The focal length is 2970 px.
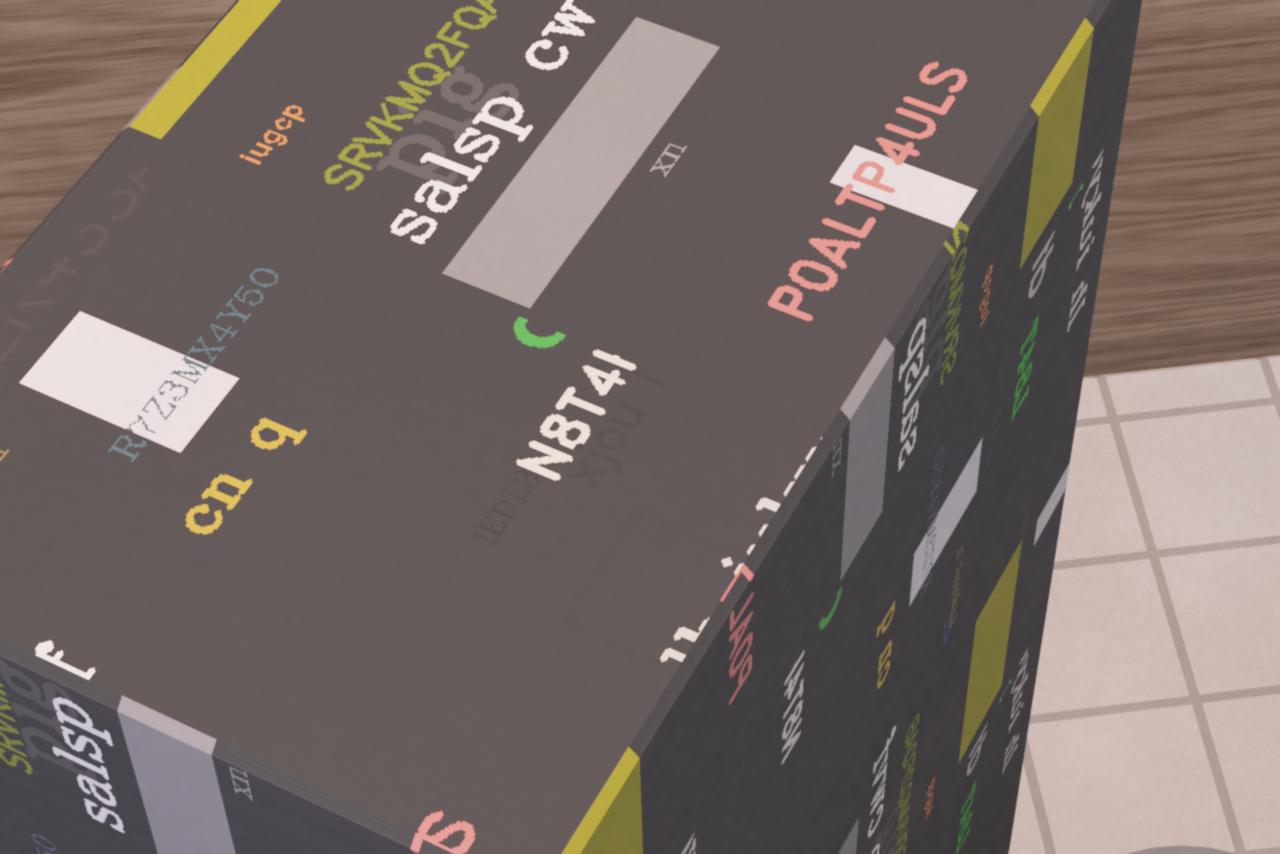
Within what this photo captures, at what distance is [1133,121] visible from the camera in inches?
31.74

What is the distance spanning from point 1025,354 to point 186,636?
0.09m

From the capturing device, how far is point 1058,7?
0.770 feet

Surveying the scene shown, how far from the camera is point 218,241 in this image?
0.724ft

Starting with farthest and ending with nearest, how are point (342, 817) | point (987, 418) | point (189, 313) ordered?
1. point (987, 418)
2. point (189, 313)
3. point (342, 817)

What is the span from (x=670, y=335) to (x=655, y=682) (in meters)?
0.03

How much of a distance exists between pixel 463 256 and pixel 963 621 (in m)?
0.08

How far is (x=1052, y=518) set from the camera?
0.30 meters

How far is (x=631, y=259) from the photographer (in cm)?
21.9

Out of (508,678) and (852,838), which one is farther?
(852,838)

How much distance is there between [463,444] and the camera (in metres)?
0.21

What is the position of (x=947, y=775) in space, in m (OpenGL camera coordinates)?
(0.031, -0.035, -0.298)

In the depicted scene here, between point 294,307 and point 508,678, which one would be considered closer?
point 508,678

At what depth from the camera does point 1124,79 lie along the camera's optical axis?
0.826 feet

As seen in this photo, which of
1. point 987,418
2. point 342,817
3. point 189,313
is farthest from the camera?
point 987,418

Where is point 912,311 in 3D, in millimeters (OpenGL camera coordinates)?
(20, 8, -216)

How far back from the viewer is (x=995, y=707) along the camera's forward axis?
1.015 ft

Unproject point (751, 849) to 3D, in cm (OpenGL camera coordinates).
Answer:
(0.9, -3.3, -23.2)

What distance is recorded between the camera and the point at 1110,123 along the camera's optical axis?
25.3 cm

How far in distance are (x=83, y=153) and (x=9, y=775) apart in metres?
0.57

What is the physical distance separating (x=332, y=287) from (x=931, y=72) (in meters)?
0.05

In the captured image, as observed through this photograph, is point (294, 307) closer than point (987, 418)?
Yes

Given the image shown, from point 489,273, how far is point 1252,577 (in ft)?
0.68
